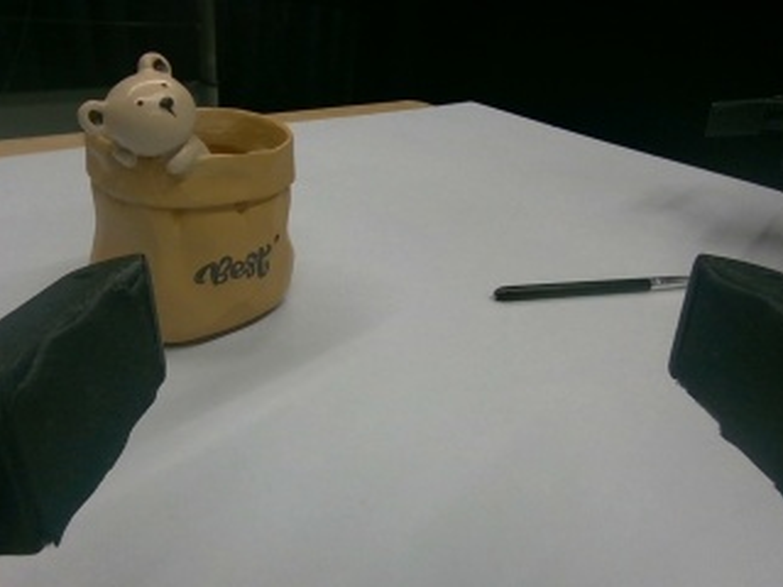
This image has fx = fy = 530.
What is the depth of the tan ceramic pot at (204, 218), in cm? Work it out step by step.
True size: about 7.3 cm
Opposite edges: (97, 231), (288, 220)
Apparent size = sqrt((288 - 97)^2 + (231 - 220)^2) = 191 px
Depth = focal length * true size / apparent size = 530 * 7.3 / 191 = 20.3 cm
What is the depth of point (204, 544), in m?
0.144
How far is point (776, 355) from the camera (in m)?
0.068
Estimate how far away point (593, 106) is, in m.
1.051
